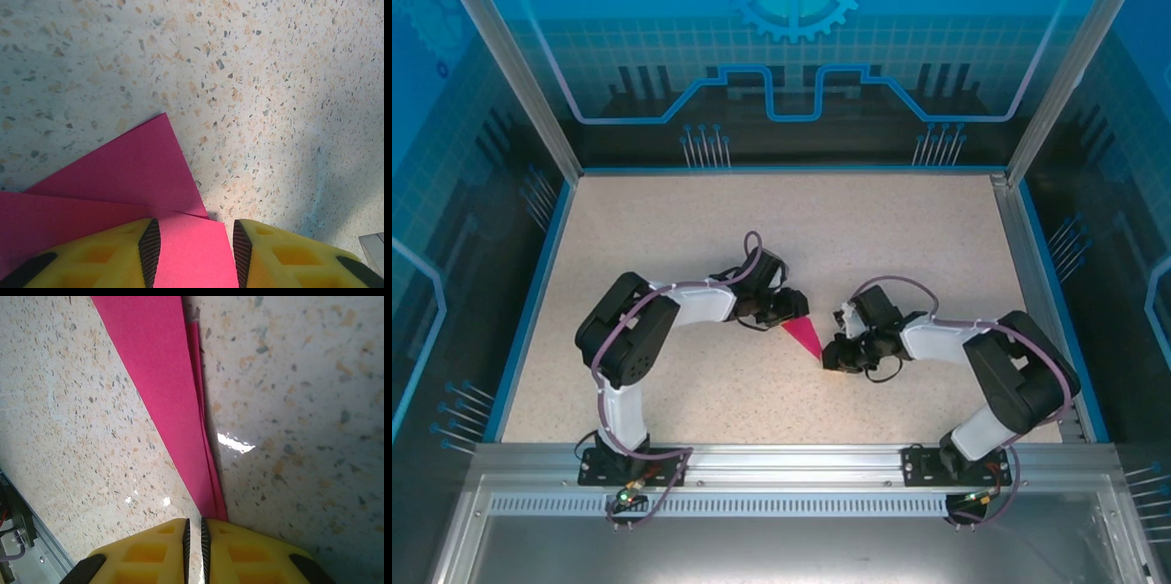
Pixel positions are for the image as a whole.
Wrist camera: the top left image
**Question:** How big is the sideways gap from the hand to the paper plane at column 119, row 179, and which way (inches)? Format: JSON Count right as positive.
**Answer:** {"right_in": -1.0}

